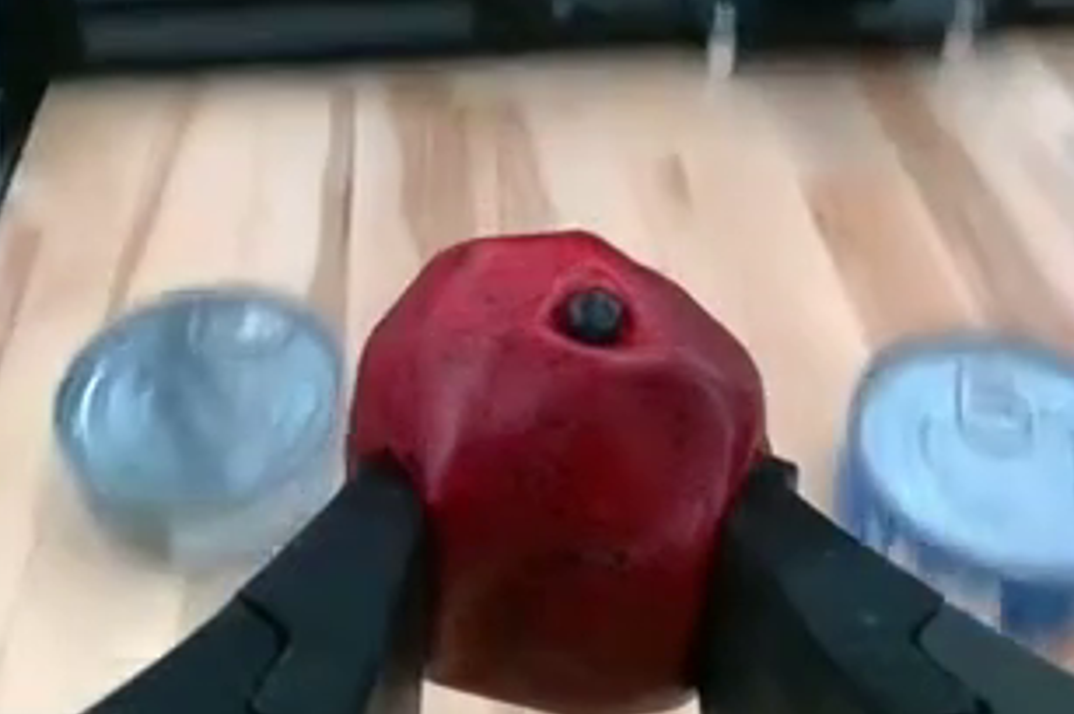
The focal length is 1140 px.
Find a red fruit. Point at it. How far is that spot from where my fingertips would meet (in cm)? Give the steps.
Where the fingertips would meet: pixel (553, 505), depth ≈ 10.9 cm
Red fruit: pixel (561, 400), depth ≈ 9.0 cm
Forward = object depth - fingertip depth = 9.0 - 10.9 = -1.9 cm
Right of the fingertips ≈ -0.1 cm
Down from the fingertips ≈ -1.1 cm
Total distance = √(forward² + right² + down²) = √((-1.9)² + (-0.1)² + (-1.1)²) = 2.2 cm
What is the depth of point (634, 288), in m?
0.099
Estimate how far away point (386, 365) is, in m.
0.101
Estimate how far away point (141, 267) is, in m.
0.425
